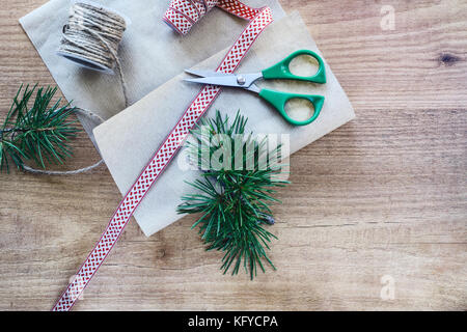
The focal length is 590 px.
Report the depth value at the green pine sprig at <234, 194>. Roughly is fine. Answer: 52 cm
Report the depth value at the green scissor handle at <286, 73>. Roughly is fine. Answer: 57 cm
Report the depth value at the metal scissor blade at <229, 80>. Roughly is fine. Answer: 57 cm
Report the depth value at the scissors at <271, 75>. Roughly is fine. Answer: 57 cm
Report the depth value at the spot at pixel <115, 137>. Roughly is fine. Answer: 57 cm
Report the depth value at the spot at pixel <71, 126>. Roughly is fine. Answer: 60 cm
